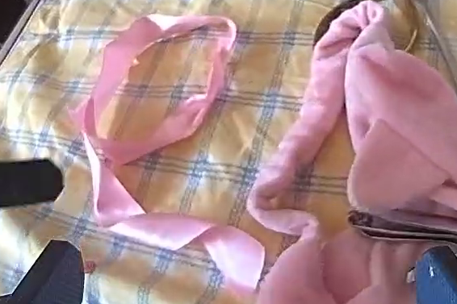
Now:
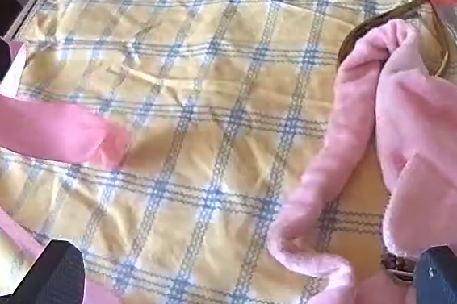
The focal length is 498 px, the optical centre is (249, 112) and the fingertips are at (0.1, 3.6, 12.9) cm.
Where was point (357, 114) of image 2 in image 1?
[329, 87]
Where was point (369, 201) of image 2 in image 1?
[341, 166]
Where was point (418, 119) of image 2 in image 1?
[380, 88]
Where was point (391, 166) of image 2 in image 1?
[357, 132]
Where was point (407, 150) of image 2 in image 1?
[371, 116]
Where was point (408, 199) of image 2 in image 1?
[370, 160]
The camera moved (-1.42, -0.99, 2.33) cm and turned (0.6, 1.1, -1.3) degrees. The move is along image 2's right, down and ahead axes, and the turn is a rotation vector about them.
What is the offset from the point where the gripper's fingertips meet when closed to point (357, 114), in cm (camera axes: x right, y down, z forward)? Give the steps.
Match in image 1: (329, 87)
Lens distortion: small
With the camera's turn undone = (329, 87) rotated by (-0.6, -1.1, 1.3) degrees = (320, 94)
Parallax in x = 320 - 357 = -37 px
Pixels from centre = 320 - 249 = 71 px
Depth = (focal length * move right - pixels from centre * move ahead) / parallax = (498 * (-1.42) - 71 * 2.33) / (-37) = (-707.16 - 165.43) / (-37) = -872.59 / (-37) = 23.6 cm
Right of the camera = (x - centre x) * depth / focal length = (357 - 249) * 23.6 / 498 = 5.1 cm
Down from the camera = (y - centre y) * depth / focal length = (114 - 112) * 23.6 / 498 = 0.1 cm
Offset = (right, down, depth) - fingertips = (5.1, 0.1, 23.6) - (0.1, 3.6, 12.9) = (5.0, -3.5, 10.7) cm
Is that point where the fingertips would close? no
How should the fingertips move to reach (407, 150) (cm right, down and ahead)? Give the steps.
Match in image 1: (371, 116)
Lens distortion: too large to triangulate
Estimated depth: about 19.4 cm
Right of the camera: about 6.4 cm
Down from the camera: about 1.5 cm
Offset = (right, down, depth) - fingertips = (6.4, 1.5, 19.4) - (0.1, 3.6, 12.9) = (6.3, -2.1, 6.5) cm
Is that point where the fingertips would close? no
